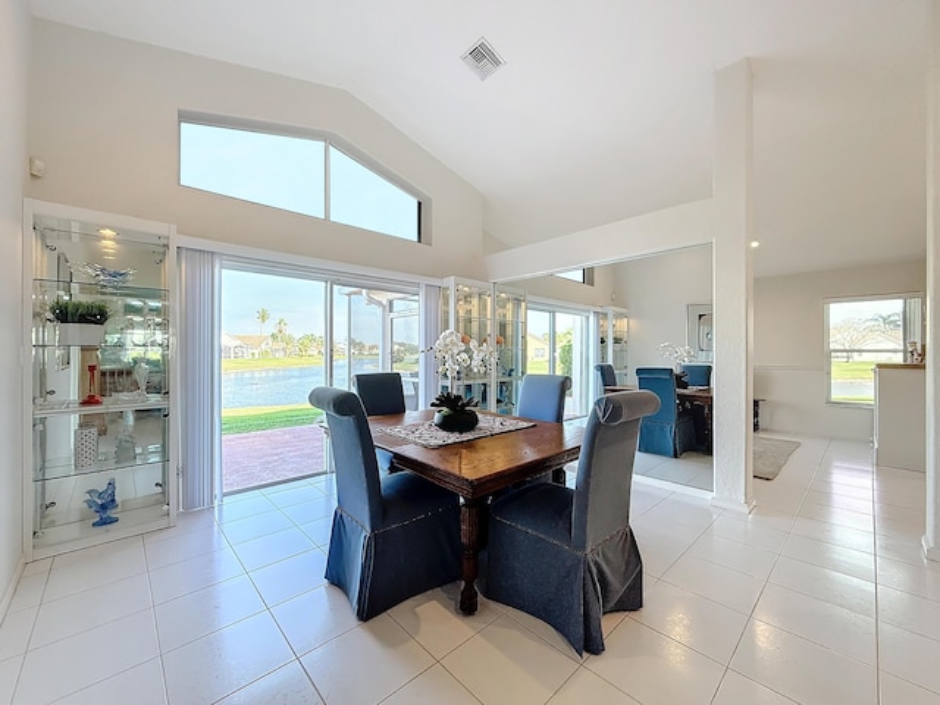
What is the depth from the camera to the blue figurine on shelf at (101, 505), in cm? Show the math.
Edge pixels: (110, 478), (110, 525)
Physical size parallel to the image plane ~ 31.8 cm
Size in the image = 525 - 478 = 47 px
Focal length ~ 380 px
Depth = focal length * physical size / size in the image = 380 * 31.8 / 47 = 257.1 cm
